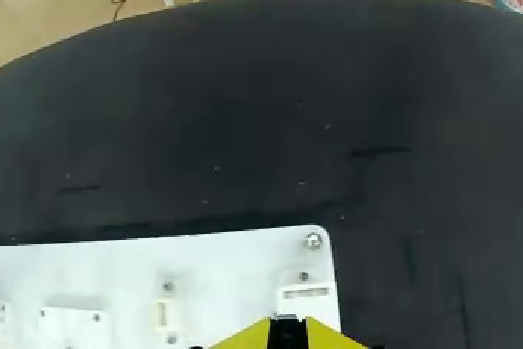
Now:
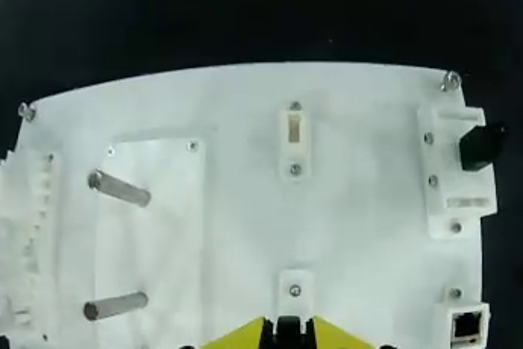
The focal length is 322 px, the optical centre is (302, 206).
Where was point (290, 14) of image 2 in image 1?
[168, 177]
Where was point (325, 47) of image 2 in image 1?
[197, 215]
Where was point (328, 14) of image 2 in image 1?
[201, 173]
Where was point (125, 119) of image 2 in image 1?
[51, 281]
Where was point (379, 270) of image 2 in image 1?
out of view
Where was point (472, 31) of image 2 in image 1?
[352, 163]
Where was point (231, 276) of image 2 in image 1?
out of view
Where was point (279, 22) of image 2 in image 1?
[159, 187]
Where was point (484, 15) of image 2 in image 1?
[371, 137]
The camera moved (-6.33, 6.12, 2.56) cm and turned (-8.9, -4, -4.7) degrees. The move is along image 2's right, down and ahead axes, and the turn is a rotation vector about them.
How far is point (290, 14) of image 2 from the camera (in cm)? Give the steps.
In image 1: (168, 177)
Lens distortion: too large to triangulate
Estimated depth ≈ 17.2 cm
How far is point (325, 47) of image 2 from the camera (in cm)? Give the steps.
In image 1: (197, 215)
Lens distortion: too large to triangulate
Estimated depth ≈ 16.7 cm
